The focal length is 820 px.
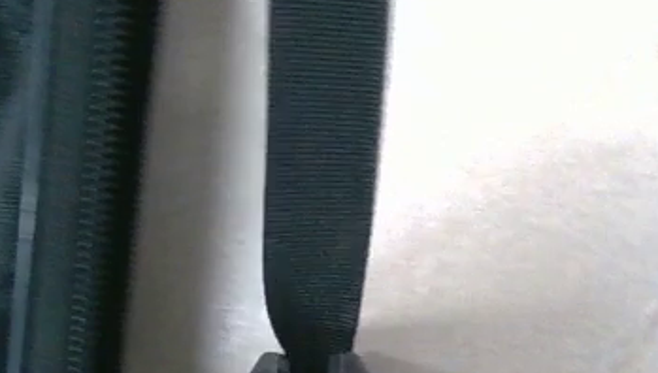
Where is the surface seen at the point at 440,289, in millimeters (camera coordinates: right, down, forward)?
(20, 18, 144)

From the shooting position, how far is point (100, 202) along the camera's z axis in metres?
0.137

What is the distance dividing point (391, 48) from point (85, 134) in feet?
0.169

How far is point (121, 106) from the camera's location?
0.449ft

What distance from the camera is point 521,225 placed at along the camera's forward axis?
0.455 feet

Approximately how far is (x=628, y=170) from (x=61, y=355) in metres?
0.100

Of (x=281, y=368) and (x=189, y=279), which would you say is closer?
(x=281, y=368)

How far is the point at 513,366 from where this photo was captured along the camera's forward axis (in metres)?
0.144

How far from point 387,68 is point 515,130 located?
0.023 metres

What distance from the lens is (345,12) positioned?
13.8cm

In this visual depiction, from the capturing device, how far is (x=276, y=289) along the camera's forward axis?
148mm

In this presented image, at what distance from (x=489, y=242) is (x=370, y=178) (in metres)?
0.023

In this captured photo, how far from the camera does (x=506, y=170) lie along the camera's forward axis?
138 millimetres

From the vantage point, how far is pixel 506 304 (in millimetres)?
142

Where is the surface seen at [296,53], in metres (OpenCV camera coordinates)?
(-0.005, -0.022, 0.140)

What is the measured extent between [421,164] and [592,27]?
34 millimetres

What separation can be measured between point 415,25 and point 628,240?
5.0cm

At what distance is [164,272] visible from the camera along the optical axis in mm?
153

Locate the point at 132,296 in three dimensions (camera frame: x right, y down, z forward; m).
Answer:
(-0.038, 0.021, 0.155)
